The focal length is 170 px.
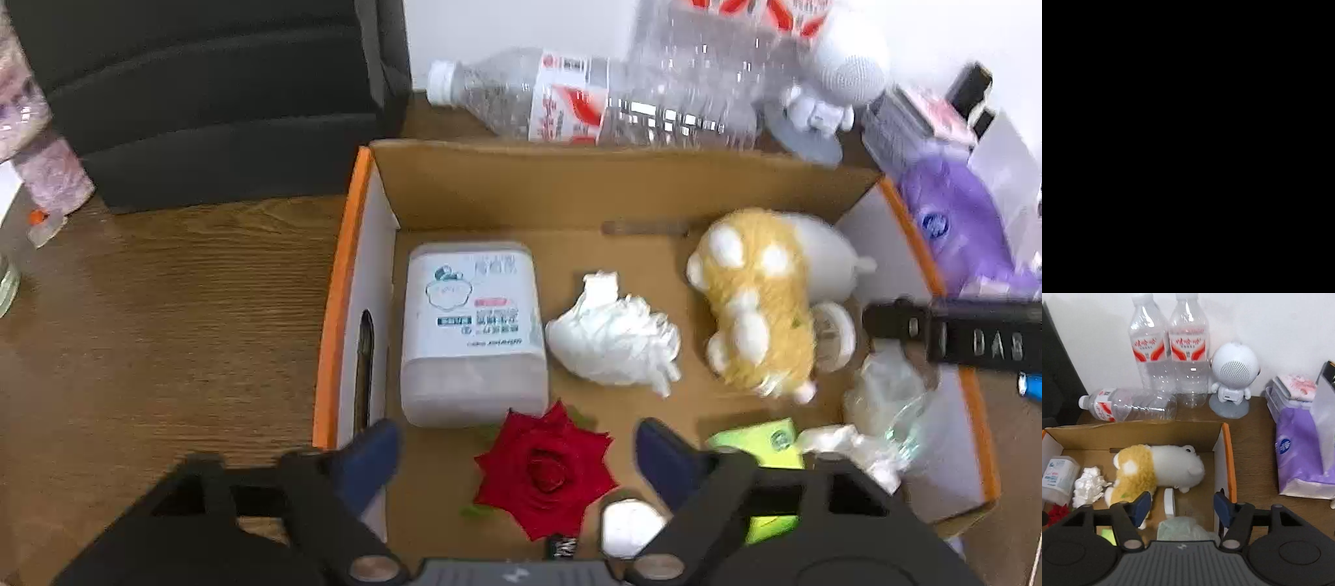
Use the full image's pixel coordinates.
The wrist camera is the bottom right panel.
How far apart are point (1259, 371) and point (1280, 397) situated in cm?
6.2

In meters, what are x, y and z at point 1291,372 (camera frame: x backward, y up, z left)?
(-0.289, 0.149, -0.220)

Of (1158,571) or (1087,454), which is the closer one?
(1158,571)

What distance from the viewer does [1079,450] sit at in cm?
28.0

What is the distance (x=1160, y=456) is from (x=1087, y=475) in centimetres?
12.7

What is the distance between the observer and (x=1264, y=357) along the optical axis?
0.276 metres

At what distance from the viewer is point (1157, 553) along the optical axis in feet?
0.156

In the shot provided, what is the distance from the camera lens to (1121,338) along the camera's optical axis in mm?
262

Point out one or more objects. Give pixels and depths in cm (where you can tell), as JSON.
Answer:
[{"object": "white disc", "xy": [1168, 500], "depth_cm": 18.4}, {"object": "crumpled clear wrapper", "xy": [1182, 529]}, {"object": "plush toy", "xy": [1158, 473], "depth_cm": 20.1}]

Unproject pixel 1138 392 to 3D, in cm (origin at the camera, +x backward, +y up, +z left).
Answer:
(-27.8, 8.4, 8.7)

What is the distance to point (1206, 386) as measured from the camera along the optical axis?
305mm

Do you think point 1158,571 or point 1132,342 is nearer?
point 1158,571

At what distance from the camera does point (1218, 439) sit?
9.16 inches

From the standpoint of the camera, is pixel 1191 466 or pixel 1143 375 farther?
pixel 1143 375

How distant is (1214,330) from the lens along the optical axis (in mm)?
248

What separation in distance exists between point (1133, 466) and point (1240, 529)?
0.158 metres

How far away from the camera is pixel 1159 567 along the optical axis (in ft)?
0.131

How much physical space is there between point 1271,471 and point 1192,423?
0.147 meters
